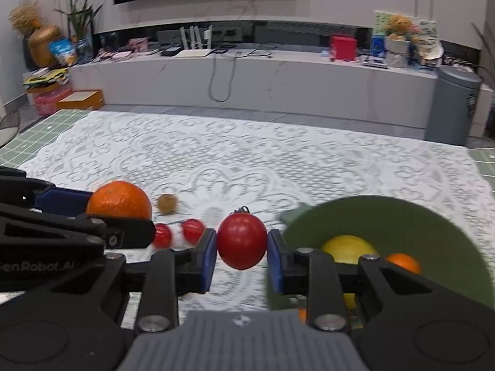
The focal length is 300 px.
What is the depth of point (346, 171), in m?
0.458
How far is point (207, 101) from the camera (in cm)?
175.1
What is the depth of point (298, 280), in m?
0.097
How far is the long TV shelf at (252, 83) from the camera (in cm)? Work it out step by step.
Real size ≈ 31.4 cm
Opposite edges: (250, 111), (255, 56)
Size in pixels = sqrt((255 - 250)^2 + (111 - 56)^2) = 55 px
Distance = focal length * real size / size in pixels = 300 * 31.4 / 55 = 171.3 cm
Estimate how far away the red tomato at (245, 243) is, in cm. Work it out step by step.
Real size ≈ 2.6 cm
Opposite edges: (222, 221), (261, 259)
Size in pixels = sqrt((261 - 222)^2 + (259 - 221)^2) = 54 px
Distance = focal length * real size / size in pixels = 300 * 2.6 / 54 = 14.4 cm
